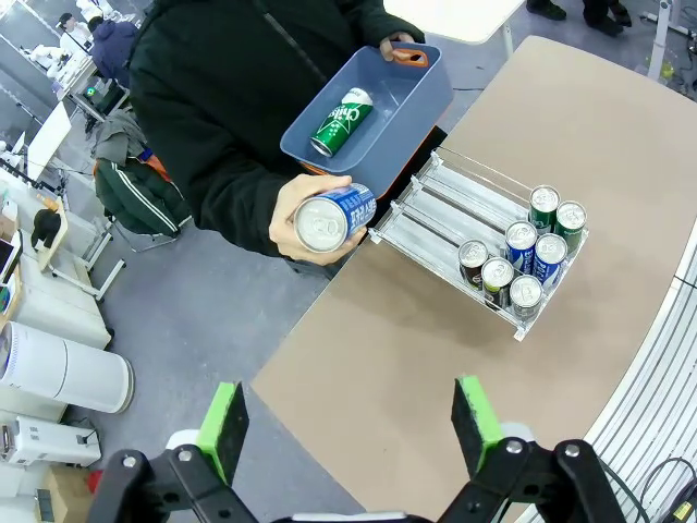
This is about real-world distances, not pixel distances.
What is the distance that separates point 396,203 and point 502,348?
14.88 inches

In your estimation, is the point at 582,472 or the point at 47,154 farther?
the point at 47,154

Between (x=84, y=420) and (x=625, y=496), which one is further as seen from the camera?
(x=84, y=420)

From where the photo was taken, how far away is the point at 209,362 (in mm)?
1972

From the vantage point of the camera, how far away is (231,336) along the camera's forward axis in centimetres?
198.0

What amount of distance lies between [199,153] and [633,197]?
2.799 ft

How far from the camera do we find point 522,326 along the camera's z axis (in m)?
0.648

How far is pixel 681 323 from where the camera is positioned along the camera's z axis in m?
0.631

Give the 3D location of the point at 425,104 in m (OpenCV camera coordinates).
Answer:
(0.121, -0.258, 0.590)

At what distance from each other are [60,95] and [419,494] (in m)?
4.226

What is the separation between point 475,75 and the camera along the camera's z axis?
2042 mm

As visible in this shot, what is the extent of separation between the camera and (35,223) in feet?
6.619

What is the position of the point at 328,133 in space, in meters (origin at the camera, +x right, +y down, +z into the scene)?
(-0.039, -0.227, 0.656)

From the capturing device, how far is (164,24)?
0.541 m

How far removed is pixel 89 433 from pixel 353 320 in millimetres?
2312

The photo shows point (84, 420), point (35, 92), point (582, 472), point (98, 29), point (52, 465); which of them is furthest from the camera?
point (35, 92)

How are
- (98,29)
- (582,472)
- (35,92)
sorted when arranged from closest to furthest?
(582,472)
(98,29)
(35,92)

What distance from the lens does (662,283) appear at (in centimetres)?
57.5

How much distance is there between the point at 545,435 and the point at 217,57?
86.7 cm

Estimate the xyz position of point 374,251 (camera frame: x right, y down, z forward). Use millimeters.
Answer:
(50, -28, 835)

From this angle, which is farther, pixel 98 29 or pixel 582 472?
pixel 98 29

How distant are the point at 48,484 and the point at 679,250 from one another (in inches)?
123.41

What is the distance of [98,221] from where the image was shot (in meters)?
2.999
